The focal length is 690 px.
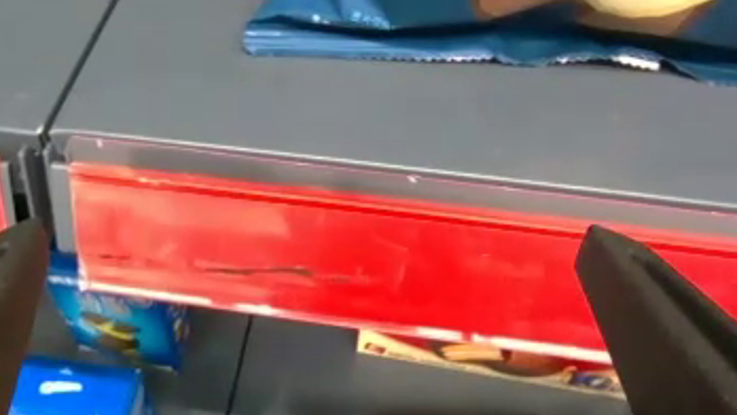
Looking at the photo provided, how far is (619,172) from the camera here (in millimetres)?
199

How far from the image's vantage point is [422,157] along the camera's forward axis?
19.8 centimetres

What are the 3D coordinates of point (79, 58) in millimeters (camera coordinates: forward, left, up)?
(217, 94, 49)

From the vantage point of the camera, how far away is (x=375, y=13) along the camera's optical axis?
0.708 ft

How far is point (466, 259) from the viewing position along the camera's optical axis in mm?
197

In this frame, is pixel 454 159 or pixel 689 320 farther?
pixel 454 159

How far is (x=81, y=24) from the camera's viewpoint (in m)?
0.227

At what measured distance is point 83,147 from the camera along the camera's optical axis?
7.68 inches

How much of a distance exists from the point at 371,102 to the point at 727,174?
0.098m

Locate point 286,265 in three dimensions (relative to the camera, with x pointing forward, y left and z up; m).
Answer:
(0.201, 0.024, -0.017)

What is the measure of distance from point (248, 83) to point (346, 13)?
1.44 inches

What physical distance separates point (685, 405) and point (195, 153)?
0.457 ft

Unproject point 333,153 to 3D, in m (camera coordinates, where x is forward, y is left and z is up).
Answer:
(0.197, 0.011, 0.015)

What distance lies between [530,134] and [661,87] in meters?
0.047

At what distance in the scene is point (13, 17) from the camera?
0.228 metres

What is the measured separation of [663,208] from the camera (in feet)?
0.631

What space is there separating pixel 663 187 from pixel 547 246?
34 mm

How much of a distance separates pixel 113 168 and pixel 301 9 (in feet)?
0.253

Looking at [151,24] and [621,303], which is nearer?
[621,303]

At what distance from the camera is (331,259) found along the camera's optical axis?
0.199m

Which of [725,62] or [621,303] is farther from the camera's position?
[725,62]
